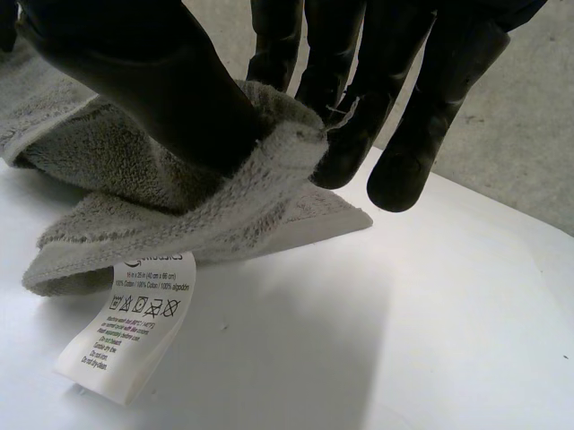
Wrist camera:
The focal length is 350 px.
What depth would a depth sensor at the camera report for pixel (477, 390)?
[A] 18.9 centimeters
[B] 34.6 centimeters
[A] 18.9 centimeters

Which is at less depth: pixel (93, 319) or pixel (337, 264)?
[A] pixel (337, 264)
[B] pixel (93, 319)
[B] pixel (93, 319)

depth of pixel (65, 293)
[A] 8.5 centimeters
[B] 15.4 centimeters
[B] 15.4 centimeters

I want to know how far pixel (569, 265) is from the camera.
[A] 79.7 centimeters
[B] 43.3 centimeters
[B] 43.3 centimeters

